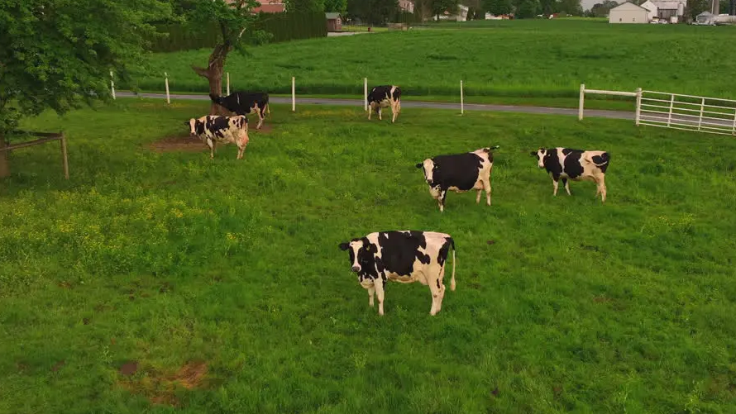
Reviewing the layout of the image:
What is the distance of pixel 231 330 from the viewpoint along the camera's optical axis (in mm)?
9972

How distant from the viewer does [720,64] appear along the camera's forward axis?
1804 inches

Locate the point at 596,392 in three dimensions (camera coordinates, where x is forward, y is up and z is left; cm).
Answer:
(804, -255, -314)

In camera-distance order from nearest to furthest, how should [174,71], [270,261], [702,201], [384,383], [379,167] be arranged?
[384,383]
[270,261]
[702,201]
[379,167]
[174,71]

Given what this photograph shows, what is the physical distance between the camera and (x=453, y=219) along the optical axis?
14718 mm

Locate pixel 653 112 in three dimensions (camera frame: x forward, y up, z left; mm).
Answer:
(26821, 4389, -13303)

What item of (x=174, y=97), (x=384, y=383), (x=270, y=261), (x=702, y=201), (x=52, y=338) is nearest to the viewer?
(x=384, y=383)

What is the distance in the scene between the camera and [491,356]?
886 cm

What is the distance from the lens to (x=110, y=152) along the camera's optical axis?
21.9m

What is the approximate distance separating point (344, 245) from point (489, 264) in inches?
139

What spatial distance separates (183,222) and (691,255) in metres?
11.7

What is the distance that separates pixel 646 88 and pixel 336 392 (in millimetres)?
33630

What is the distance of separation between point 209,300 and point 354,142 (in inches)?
509

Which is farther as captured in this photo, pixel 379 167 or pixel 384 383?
pixel 379 167

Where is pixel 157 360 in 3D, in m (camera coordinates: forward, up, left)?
(9.17, -2.32, 3.18)

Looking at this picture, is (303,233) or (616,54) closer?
(303,233)

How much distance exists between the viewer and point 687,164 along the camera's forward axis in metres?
19.1

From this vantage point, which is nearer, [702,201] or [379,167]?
[702,201]

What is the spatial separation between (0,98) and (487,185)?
1284cm

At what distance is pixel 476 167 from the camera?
15.3m

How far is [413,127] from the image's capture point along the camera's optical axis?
25606 millimetres

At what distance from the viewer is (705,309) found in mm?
10186

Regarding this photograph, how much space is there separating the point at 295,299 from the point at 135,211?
6.47 m
